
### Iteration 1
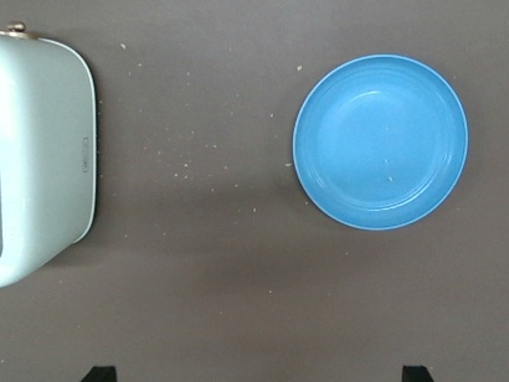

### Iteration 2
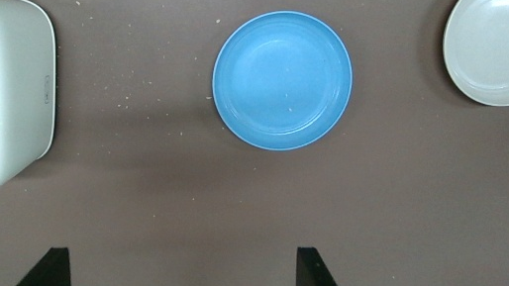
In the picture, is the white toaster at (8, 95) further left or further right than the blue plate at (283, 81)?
left
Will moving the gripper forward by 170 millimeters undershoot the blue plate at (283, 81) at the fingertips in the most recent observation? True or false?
true
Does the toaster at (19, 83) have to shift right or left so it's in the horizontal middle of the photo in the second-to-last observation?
right
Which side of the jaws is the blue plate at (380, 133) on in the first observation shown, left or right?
right
